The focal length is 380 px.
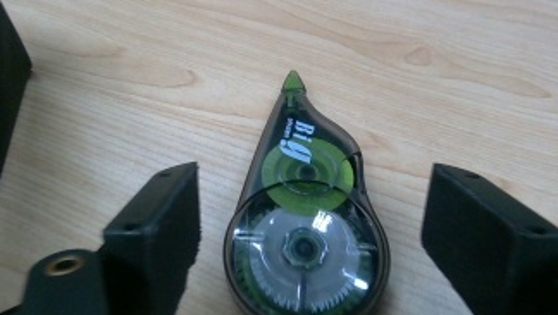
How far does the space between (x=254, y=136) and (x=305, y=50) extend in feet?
0.188

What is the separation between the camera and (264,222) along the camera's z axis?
0.115 m

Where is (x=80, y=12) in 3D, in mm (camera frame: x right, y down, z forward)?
(-104, -75, 196)

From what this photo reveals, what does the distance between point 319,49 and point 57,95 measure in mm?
120

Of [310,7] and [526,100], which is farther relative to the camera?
[310,7]

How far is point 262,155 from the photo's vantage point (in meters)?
0.131

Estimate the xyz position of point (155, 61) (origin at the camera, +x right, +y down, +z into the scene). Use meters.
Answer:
(-0.057, -0.045, 0.175)

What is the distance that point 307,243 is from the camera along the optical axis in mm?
110

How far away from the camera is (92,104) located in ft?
0.523

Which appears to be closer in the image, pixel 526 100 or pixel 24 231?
pixel 24 231

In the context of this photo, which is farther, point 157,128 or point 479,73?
point 479,73

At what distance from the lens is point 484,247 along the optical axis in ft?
0.243

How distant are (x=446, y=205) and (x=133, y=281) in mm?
70

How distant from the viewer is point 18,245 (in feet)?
0.400

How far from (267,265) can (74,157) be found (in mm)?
89

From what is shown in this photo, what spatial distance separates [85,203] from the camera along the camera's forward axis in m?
0.131

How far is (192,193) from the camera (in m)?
0.089

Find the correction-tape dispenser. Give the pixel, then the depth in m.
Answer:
[305, 240], 0.111 m
